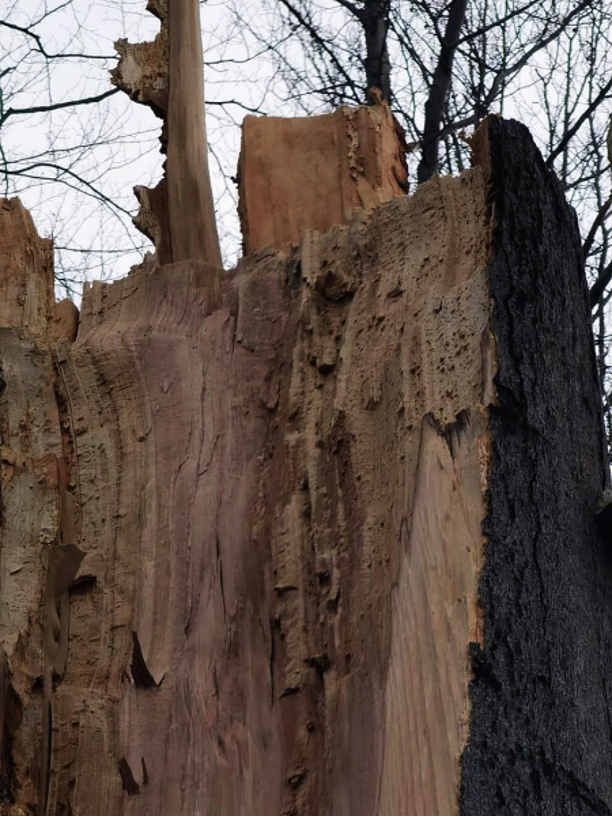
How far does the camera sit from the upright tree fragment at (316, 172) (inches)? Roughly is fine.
approx. 114 inches
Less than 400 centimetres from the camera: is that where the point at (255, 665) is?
yes
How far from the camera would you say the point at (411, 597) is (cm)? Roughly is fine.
approx. 228 centimetres
